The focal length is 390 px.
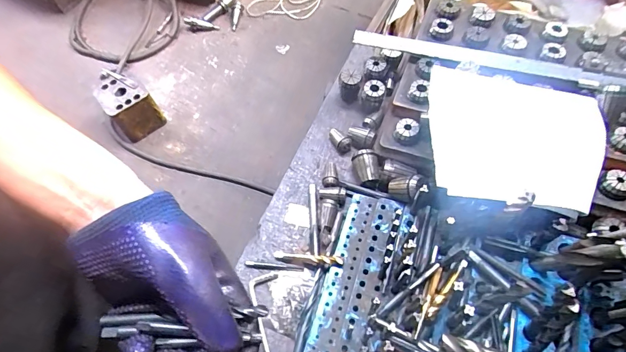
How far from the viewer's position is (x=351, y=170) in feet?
1.61

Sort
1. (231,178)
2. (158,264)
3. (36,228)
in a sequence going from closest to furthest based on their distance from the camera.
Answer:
(158,264), (36,228), (231,178)

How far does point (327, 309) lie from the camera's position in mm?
403

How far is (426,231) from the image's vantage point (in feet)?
1.36

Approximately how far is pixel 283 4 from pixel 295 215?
1556 mm

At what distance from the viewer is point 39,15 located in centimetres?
190.1

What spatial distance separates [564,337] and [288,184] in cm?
32.0

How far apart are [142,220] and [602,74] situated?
19.70 inches

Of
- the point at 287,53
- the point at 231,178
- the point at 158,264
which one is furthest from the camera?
the point at 287,53

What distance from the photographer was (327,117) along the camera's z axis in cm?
53.1

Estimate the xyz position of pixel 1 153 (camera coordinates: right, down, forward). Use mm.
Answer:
(-216, -16, 271)

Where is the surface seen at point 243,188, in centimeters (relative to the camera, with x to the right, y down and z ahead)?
(-24.8, 4.3, 138.5)

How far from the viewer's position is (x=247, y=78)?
5.325 ft

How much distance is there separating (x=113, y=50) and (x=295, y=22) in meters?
0.85

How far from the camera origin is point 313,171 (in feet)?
1.62

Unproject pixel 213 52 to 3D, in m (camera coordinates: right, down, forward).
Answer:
(-0.436, -0.542, 1.704)

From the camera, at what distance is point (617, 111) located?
0.42 m

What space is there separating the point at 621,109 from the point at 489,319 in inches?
10.97

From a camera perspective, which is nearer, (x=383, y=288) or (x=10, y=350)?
(x=10, y=350)

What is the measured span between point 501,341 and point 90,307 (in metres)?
0.35

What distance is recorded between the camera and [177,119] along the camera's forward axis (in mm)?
1566

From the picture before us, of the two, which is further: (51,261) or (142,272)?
(51,261)
